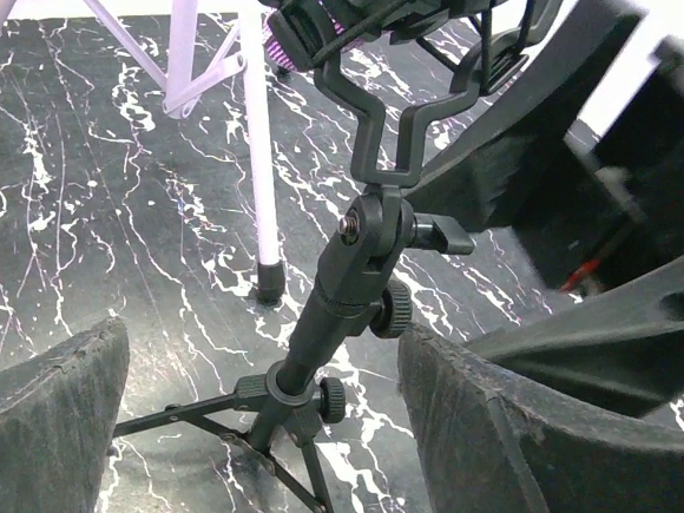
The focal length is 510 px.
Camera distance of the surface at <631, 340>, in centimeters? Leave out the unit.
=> 15
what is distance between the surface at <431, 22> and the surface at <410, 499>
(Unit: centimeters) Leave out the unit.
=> 26
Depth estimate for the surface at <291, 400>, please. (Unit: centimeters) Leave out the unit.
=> 22
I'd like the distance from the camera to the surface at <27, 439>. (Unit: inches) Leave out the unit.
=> 3
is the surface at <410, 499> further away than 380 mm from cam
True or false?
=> False.
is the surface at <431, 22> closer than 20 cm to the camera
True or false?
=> True.
